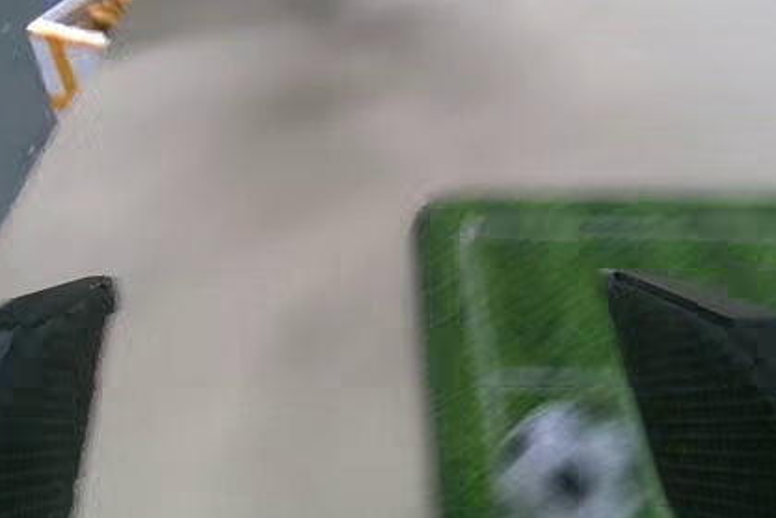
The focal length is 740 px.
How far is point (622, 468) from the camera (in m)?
0.131
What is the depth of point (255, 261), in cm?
18.0
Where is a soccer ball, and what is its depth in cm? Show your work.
Position in the image: (566, 481)
Edge pixels: (495, 486), (634, 472)
Apparent span = √((634 − 495)² + (486 − 472)²) = 140 px
Actual span ≈ 2.5 cm
Distance = focal length × actual span ÷ apparent span = 740 × 2.5 ÷ 140 = 13.2 cm
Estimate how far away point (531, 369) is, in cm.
15.0
